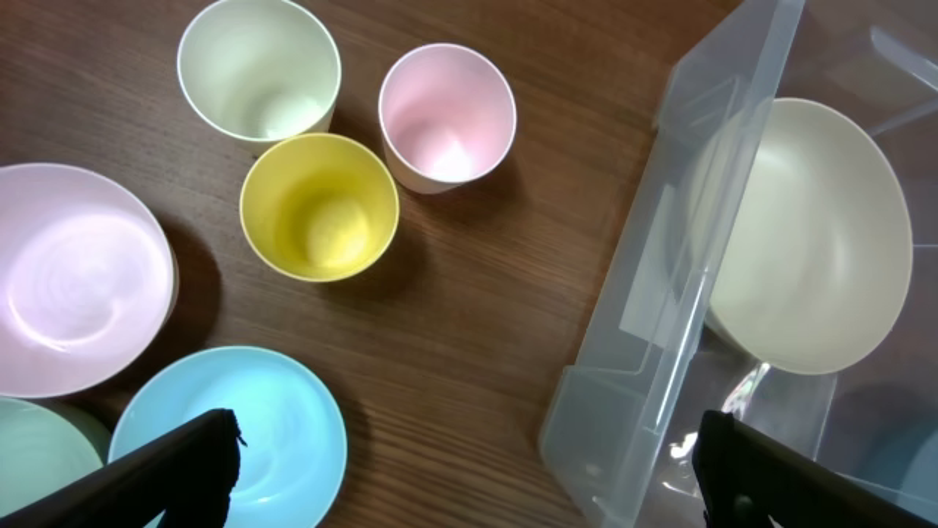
| the pink cup at pixel [447, 112] relative offset (hand frame) | left 0.015m; up 0.023m; forward 0.265m |
| left/right shift for the pink bowl at pixel [85, 254] | left 0.231m |
| the yellow cup at pixel [320, 207] lateral displacement | left 0.100m |
| distance, fingertips to the blue bowl at pixel [249, 380] | 0.250m |
| the pink bowl at pixel [85, 254] observed depth | 0.283m |
| end effector to the yellow cup at pixel [320, 207] axial | 0.230m |
